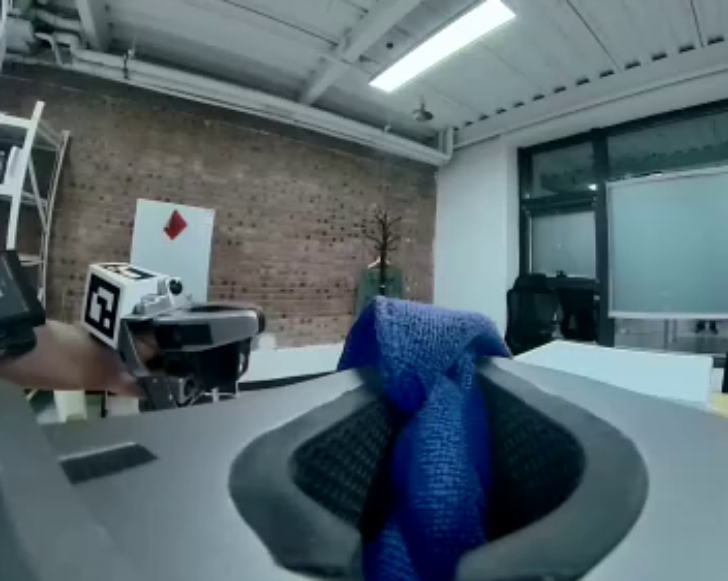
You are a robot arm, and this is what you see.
Say the depth of the point at [695, 199]. Use feet. Roughly is fine. Just the number. -> 5
Say the depth of the point at [594, 46]. Use feet. Roughly is fine. Just the number. -> 5
Say the depth of the point at [598, 63]. Use feet. Roughly is fine. Just the number. -> 5
Say the depth of the point at [255, 180]. Use feet. Roughly is fine. Just the number. -> 9
Say the depth of the point at [331, 21]. Use feet. Roughly is fine. Just the number. -> 6
Say the depth of the point at [288, 106]. Use feet. Roughly is fine. Just the number. -> 8
